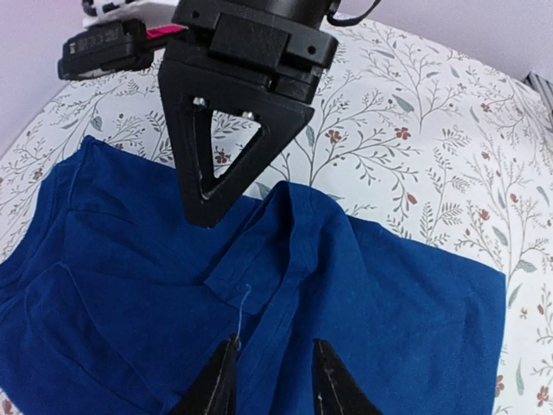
Prompt: Thinking about the blue cloth at (122,296), would the bare floral table cover at (429,144) need to go farther away from the camera or closer to the camera to end up in the same spot?
Response: closer

Prompt: Determine if the bare floral table cover at (429,144) sits right or left of the blue cloth at (122,296) in the picture.
Response: right

Prompt: If the robot picked up the bare floral table cover at (429,144) and carried it over to the blue cloth at (122,296), would it move up or down in the image?
Response: down

